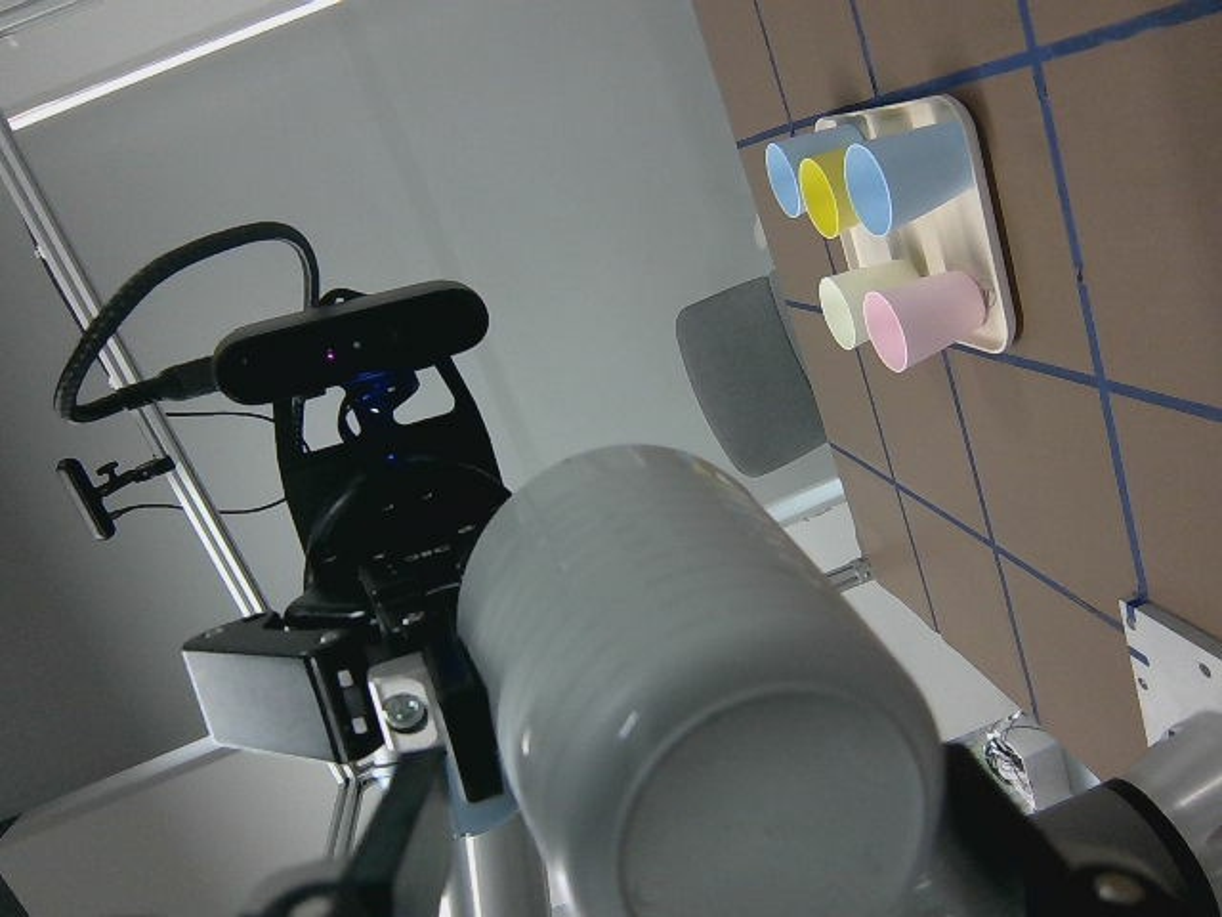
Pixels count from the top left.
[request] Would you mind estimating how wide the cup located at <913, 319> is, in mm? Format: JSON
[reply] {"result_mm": 63}
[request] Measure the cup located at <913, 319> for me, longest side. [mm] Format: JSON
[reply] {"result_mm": 100}
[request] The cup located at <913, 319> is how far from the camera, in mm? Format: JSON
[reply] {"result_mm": 755}
